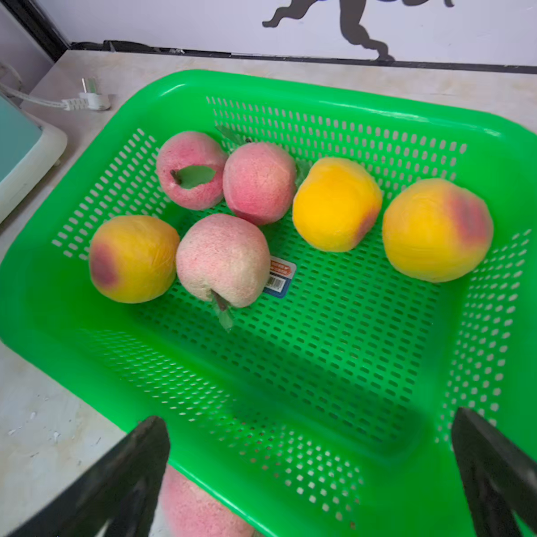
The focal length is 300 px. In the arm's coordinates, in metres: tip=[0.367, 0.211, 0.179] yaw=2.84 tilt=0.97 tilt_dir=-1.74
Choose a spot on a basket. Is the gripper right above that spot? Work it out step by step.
Basket: at (308, 405)
Spot straight below the gripper: (347, 431)
Gap right in the image ≈ -0.031 m
Gap up in the image ≈ 0.018 m
Image right, in the arm's axes = (cos(yaw), sin(yaw)) = (cos(2.84), sin(2.84)) = (-0.955, 0.297)
Image up, in the arm's axes = (-sin(yaw), cos(yaw)) = (-0.297, -0.955)
Move = gap right × image right + gap up × image up = -0.031 × (-0.955, 0.297) + 0.018 × (-0.297, -0.955) = (0.024, -0.026) m
Goal = tip + move = (0.367, 0.211) + (0.024, -0.026) = (0.391, 0.185) m
Length of the move = √(0.024² + (-0.026)²) = 0.035 m
Lined up (within 0.02 m)? 0.035 ≥ 0.02, so no
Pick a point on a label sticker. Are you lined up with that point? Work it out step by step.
Label sticker: at (281, 273)
Spot straight below the gripper: (347, 431)
Gap right in the image ≈ -0.058 m
Gap up in the image ≈ 0.128 m
Image right, in the arm's axes = (cos(yaw), sin(yaw)) = (cos(2.84), sin(2.84)) = (-0.955, 0.297)
Image up, in the arm's axes = (-sin(yaw), cos(yaw)) = (-0.297, -0.955)
Move = gap right × image right + gap up × image up = -0.058 × (-0.955, 0.297) + 0.128 × (-0.297, -0.955) = (0.017, -0.139) m
Goal = tip + move = (0.367, 0.211) + (0.017, -0.139) = (0.384, 0.072) m
Length of the move = √(0.017² + (-0.139)²) = 0.140 m
Lined up (within 0.02 m)? 0.140 ≥ 0.02, so no
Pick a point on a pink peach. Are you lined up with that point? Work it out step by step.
Pink peach: at (189, 150)
Spot straight below the gripper: (347, 431)
Gap right in the image ≈ -0.133 m
Gap up in the image ≈ 0.220 m
Image right, in the arm's axes = (cos(yaw), sin(yaw)) = (cos(2.84), sin(2.84)) = (-0.955, 0.297)
Image up, in the arm's axes = (-sin(yaw), cos(yaw)) = (-0.297, -0.955)
Move = gap right × image right + gap up × image up = -0.133 × (-0.955, 0.297) + 0.220 × (-0.297, -0.955) = (0.062, -0.250) m
Goal = tip + move = (0.367, 0.211) + (0.062, -0.250) = (0.429, -0.039) m
Length of the move = √(0.062² + (-0.250)²) = 0.258 m
Lined up (within 0.02 m)? 0.258 ≥ 0.02, so no
